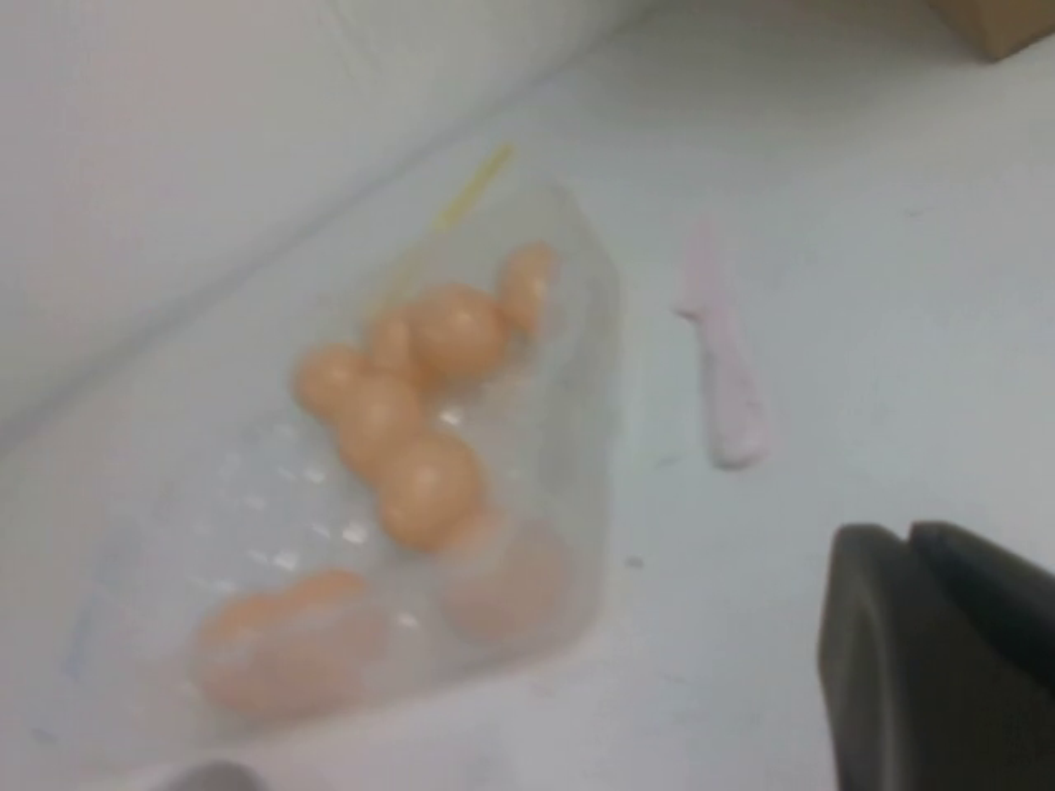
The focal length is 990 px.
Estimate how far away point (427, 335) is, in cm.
45.8
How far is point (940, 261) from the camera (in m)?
0.368
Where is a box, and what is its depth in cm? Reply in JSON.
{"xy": [998, 25], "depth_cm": 41.9}
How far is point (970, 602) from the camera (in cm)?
9.5
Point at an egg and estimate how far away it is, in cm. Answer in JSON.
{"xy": [459, 330], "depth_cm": 45.2}
